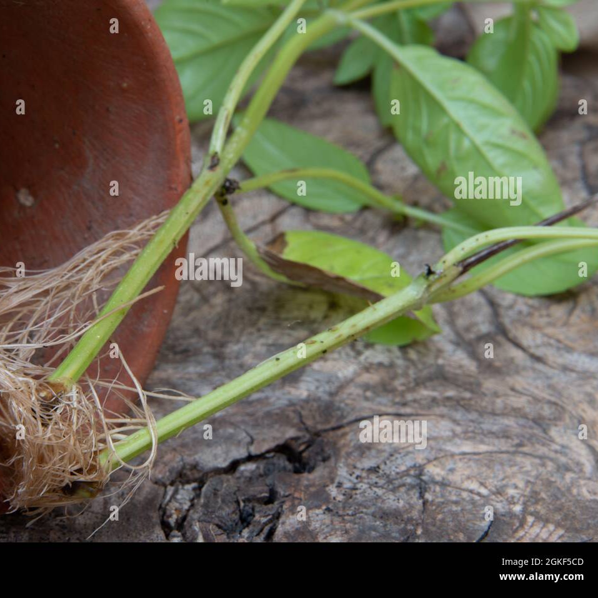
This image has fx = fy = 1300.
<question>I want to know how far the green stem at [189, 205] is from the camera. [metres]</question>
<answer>About 0.256m</answer>
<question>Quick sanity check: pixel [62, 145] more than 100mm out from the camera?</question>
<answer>Yes</answer>
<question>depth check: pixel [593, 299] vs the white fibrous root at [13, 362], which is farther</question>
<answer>Pixel [593, 299]</answer>
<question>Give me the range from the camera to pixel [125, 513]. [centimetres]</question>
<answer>About 24.3cm</answer>
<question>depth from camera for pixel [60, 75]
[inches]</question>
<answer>About 10.3in</answer>
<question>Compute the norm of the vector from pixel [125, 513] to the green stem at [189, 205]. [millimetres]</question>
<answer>About 61mm</answer>
